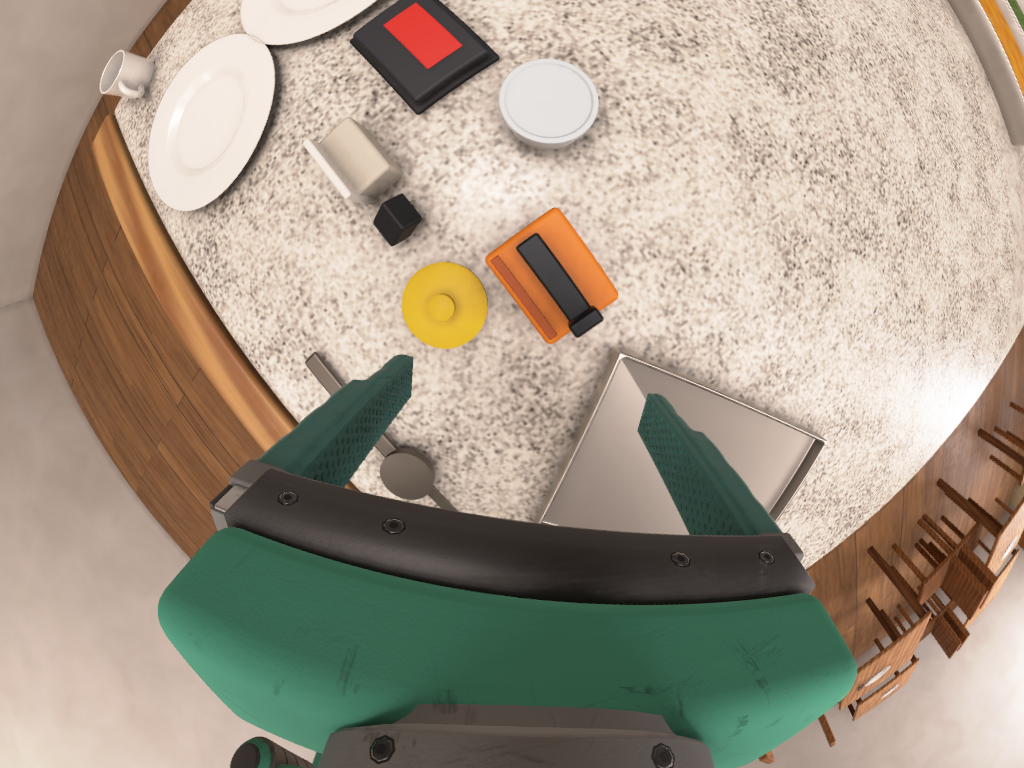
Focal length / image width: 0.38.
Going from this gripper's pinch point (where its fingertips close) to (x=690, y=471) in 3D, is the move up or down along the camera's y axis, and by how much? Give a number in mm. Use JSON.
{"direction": "down", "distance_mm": 29}

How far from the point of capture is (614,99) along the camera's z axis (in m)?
0.320

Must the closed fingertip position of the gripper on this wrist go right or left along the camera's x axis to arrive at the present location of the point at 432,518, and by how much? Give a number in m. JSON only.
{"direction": "left", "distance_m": 0.025}

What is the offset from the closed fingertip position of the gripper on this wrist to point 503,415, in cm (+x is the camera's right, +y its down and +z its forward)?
(-1.9, 3.1, 23.8)

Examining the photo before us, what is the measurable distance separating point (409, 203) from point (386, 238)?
0.144 feet

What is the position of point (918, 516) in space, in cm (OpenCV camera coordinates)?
(303.2, 98.8, 159.5)

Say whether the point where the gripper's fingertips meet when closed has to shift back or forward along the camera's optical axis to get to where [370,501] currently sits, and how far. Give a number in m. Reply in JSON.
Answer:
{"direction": "back", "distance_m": 0.134}

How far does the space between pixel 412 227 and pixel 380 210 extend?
1.45 inches

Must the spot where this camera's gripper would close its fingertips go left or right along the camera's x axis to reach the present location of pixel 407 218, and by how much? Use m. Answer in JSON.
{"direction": "left", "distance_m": 0.109}

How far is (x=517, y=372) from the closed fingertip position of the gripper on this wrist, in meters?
0.221

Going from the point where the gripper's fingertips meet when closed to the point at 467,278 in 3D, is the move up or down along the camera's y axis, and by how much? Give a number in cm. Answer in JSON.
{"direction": "up", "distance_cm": 11.5}

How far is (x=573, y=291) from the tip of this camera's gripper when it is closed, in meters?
0.151

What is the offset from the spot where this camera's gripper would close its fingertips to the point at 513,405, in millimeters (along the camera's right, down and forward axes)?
(-8, 19, 234)

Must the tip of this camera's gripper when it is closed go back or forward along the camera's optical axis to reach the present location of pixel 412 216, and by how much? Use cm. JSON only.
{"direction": "forward", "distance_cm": 13.3}

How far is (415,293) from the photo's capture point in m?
0.393

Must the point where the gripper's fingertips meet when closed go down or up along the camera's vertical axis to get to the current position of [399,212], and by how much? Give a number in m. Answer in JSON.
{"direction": "up", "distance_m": 0.170}

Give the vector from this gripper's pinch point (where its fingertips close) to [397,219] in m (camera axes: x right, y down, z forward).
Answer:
(-0.118, -0.162, 0.124)

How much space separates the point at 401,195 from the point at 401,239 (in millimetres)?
46

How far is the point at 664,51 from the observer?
0.292 m

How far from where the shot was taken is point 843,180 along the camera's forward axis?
31.9 centimetres
